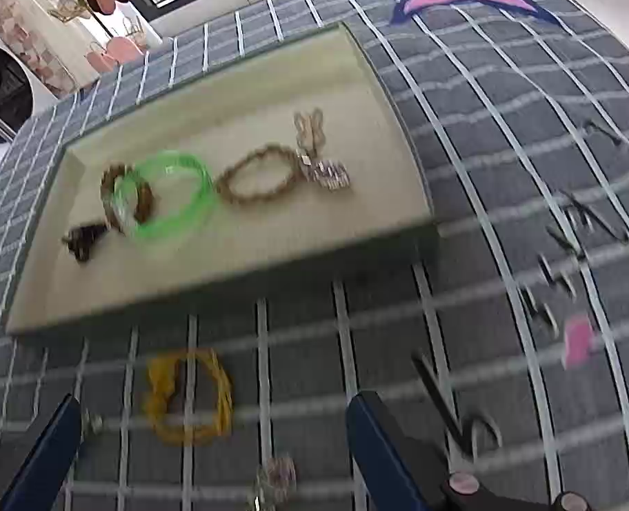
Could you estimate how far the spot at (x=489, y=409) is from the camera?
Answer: About 165 millimetres
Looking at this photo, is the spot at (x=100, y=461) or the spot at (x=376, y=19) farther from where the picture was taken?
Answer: The spot at (x=376, y=19)
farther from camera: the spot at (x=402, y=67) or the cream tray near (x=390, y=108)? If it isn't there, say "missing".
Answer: The spot at (x=402, y=67)
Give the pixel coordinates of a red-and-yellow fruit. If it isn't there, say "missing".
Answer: missing
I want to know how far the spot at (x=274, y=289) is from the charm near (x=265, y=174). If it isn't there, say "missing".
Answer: About 93 millimetres
